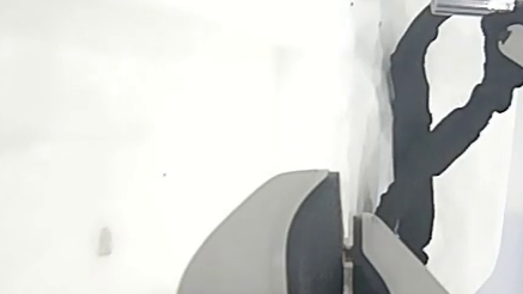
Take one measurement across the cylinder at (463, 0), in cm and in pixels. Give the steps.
Physical size ~ 5.8 cm
Endpoints: (431, 0), (521, 0)
Apparent size = 521 - 431 = 90 px
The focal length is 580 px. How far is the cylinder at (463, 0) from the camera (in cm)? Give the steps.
Depth = focal length * physical size / apparent size = 580 * 5.8 / 90 = 37.4 cm
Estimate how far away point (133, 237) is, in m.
0.237
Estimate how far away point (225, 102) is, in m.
0.280
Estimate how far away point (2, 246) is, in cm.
18.8
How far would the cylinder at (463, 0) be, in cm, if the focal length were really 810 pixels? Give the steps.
Depth = focal length * physical size / apparent size = 810 * 5.8 / 90 = 52.2 cm
